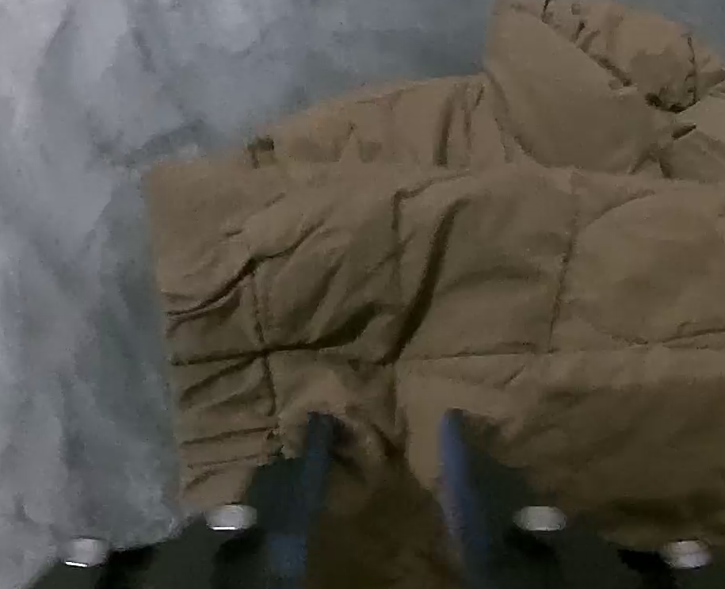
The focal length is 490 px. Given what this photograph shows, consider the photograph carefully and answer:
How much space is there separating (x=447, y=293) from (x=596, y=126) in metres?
0.14

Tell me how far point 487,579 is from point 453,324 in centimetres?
10.5

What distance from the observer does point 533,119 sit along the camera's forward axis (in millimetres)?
234

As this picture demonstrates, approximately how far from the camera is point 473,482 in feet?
0.29

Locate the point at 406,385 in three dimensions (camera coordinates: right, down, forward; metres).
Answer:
(0.015, 0.030, 0.160)

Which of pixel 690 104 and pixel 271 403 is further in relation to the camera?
pixel 690 104

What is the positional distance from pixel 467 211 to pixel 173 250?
0.11 m

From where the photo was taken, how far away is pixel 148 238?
0.756ft

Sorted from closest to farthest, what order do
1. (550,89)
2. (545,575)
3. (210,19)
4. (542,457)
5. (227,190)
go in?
(545,575) → (542,457) → (227,190) → (550,89) → (210,19)

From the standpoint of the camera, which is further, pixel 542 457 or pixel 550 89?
pixel 550 89

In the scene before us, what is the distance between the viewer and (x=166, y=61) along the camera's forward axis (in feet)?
0.93

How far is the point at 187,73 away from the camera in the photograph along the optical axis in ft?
0.92

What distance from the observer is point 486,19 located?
32.0 cm

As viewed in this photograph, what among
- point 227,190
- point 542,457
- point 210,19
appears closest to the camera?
point 542,457

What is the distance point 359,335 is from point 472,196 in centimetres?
6.3

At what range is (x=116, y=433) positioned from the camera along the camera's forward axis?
19.2cm

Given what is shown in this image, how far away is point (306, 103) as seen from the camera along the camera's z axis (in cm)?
27.5

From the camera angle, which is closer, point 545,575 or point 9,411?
point 545,575

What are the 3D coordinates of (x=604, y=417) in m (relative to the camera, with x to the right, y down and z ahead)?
(0.081, 0.041, 0.144)

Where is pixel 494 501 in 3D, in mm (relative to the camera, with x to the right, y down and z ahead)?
(24, 38, 81)

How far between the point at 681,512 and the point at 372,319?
0.14m

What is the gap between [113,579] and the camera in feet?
0.21

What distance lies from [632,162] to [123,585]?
0.873ft
